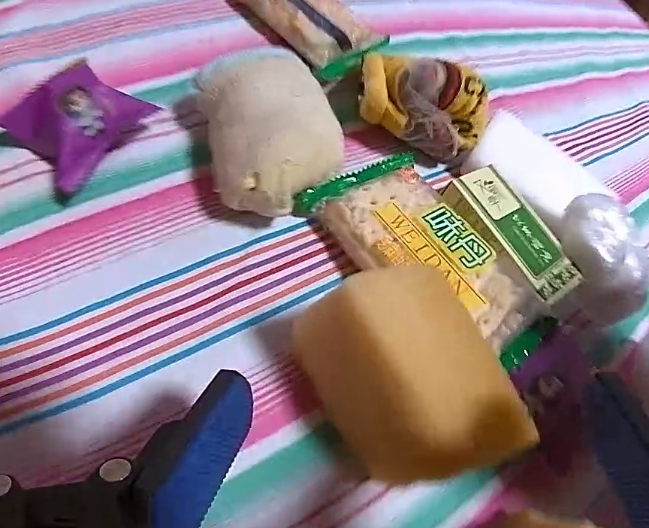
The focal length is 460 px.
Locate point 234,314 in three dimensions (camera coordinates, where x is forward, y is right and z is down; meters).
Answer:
(0.171, -0.034, 0.019)

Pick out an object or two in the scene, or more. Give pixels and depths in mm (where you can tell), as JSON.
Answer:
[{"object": "cream sock roll", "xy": [269, 132], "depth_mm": 174}, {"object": "yellow sock", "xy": [427, 102], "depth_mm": 202}, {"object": "yellow sponge", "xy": [412, 380], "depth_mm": 121}, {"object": "purple packet", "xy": [77, 117], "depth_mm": 161}, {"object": "striped cloth", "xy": [13, 290]}, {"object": "cracker pack", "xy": [404, 238], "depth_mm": 181}]

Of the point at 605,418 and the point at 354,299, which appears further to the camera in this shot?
the point at 354,299

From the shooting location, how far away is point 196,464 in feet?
0.275

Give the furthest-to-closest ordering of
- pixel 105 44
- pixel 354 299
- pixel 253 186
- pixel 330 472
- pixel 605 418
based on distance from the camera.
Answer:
pixel 105 44, pixel 253 186, pixel 330 472, pixel 354 299, pixel 605 418

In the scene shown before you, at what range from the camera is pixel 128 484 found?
0.234 ft

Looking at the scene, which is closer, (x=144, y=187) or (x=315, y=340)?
(x=315, y=340)

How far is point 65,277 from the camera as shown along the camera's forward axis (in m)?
0.159

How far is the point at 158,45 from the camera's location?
0.221 m

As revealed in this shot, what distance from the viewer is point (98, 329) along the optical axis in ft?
0.507

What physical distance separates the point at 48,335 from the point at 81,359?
0.055 feet

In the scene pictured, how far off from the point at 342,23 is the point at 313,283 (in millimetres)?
156

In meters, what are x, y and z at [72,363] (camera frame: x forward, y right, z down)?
(0.146, -0.092, 0.036)

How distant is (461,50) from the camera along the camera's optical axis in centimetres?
28.6

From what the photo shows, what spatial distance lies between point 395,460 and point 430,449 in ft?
0.052

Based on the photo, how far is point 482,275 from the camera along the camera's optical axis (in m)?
0.173

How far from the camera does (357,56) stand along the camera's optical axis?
236 millimetres
